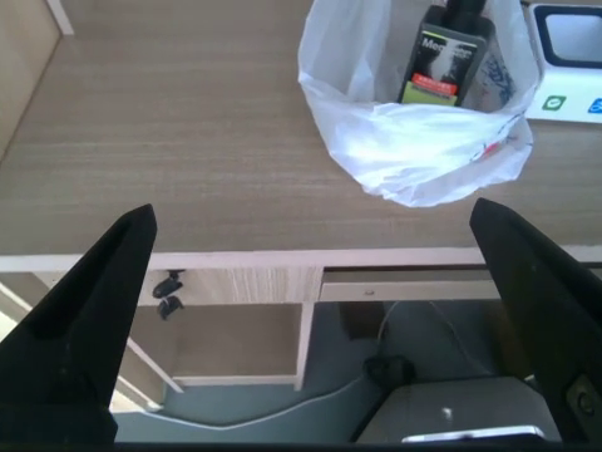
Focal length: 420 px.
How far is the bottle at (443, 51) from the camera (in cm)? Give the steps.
Actual size ~ 5.7 cm
Edge pixels: (415, 43), (481, 62)
Size in pixels = sqrt((481 - 415)**2 + (62 - 43)**2) = 69 px
Distance from the camera = focal length * actual size / size in pixels = 420 * 5.7 / 69 = 34.7 cm
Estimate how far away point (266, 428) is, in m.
0.89
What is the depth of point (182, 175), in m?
0.38
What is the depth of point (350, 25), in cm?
44.0
